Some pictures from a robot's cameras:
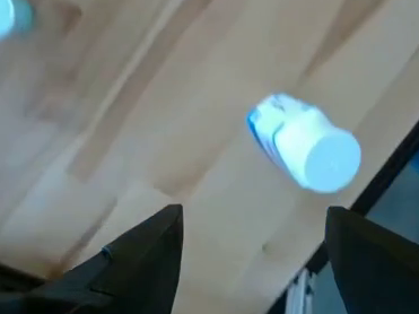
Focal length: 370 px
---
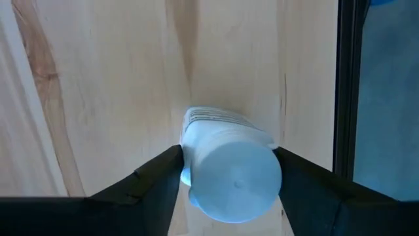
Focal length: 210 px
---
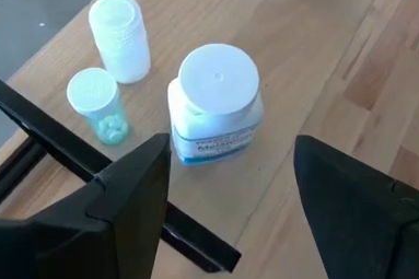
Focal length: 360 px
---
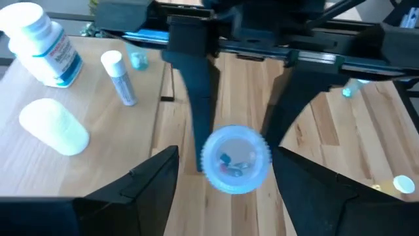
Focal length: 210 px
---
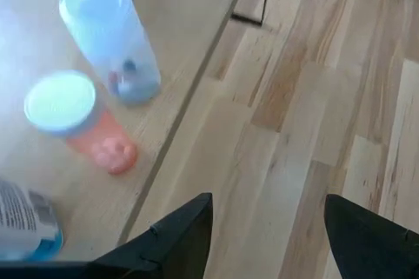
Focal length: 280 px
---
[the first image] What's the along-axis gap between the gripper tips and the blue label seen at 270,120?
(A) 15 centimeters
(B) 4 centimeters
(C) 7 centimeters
(A)
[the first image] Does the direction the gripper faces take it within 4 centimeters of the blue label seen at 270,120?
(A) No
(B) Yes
(B)
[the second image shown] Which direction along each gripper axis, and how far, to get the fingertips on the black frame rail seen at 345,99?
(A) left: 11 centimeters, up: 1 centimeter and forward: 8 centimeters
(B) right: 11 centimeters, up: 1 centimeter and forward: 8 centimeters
(B)
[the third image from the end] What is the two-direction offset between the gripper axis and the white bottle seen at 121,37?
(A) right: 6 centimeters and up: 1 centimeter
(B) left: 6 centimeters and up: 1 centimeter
(B)
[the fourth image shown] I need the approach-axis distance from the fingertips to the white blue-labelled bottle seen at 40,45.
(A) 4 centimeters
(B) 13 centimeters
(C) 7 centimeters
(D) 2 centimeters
(B)
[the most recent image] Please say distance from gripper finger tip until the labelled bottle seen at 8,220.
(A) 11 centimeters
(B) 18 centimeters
(A)
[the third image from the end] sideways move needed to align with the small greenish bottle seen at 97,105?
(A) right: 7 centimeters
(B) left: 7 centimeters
(B)
